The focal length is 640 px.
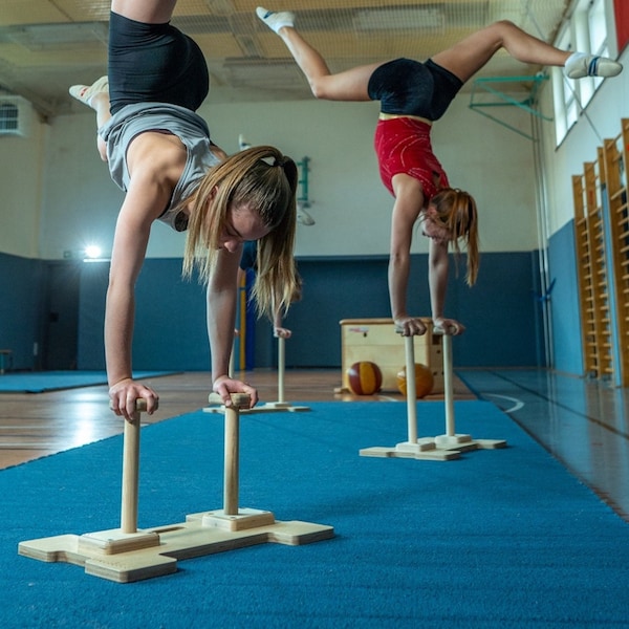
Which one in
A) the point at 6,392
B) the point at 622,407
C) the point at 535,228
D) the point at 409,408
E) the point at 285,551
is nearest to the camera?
the point at 285,551

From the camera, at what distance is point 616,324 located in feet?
18.4

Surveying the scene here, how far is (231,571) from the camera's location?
108cm

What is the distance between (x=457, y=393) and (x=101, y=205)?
7.29m

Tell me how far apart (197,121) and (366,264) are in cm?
836

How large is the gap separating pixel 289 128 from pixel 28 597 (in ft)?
31.3

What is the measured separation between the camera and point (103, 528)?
1.32 metres

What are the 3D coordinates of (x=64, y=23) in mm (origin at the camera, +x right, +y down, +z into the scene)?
(-2988, -3477, 7695)

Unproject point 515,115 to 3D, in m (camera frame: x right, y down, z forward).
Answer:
(2.96, -2.93, 9.50)

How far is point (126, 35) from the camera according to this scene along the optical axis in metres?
1.70

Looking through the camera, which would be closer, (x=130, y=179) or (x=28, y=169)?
(x=130, y=179)

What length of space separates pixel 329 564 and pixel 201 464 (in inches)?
41.2

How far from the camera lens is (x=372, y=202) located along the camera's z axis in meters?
9.71

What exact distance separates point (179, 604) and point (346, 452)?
1433 millimetres

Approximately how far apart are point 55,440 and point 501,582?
2.07m

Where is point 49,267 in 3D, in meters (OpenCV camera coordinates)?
(-4.27, -0.75, 10.38)

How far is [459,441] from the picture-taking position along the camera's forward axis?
2385 millimetres

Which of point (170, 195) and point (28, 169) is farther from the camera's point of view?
point (28, 169)

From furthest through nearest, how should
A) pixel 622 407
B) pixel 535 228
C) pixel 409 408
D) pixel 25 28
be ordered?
1. pixel 535 228
2. pixel 25 28
3. pixel 622 407
4. pixel 409 408

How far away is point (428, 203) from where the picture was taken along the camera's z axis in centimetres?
256

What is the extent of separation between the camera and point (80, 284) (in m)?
10.1

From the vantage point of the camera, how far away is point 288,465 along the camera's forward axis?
206 centimetres

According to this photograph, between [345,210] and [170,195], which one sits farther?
[345,210]
